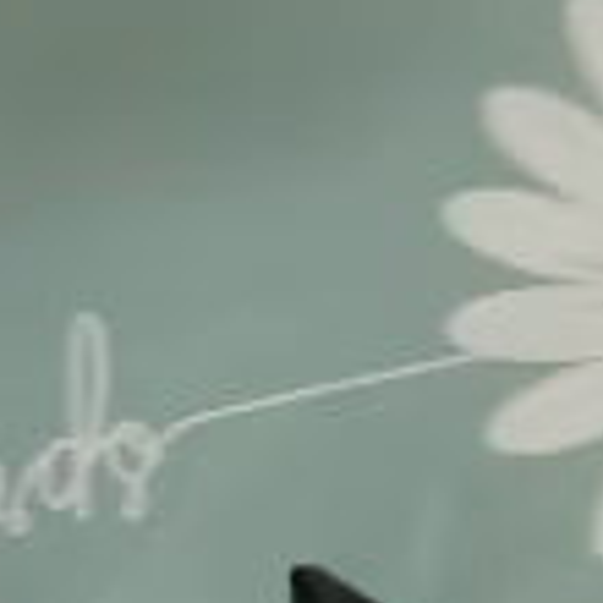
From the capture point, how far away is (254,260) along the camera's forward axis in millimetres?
263

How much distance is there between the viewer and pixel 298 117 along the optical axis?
0.255 m

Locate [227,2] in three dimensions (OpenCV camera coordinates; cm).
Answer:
(-1.5, -5.9, 25.3)

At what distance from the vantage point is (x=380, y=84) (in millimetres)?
251

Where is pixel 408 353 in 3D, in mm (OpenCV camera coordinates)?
(22, 11, 262)

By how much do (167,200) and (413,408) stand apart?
6.7 centimetres

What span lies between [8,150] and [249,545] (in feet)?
0.334

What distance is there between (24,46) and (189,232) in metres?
0.052

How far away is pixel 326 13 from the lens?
250 millimetres

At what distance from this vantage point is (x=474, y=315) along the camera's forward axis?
0.257m

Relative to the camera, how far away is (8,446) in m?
0.284

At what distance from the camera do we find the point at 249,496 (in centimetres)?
27.5

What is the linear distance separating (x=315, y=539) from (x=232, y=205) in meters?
0.075

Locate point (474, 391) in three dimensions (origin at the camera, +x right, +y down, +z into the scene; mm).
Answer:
(35, 18, 261)

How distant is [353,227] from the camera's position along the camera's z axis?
0.846 feet

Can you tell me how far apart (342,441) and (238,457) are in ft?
0.076

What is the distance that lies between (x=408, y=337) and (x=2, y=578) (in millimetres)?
115

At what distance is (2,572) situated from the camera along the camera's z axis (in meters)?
0.293
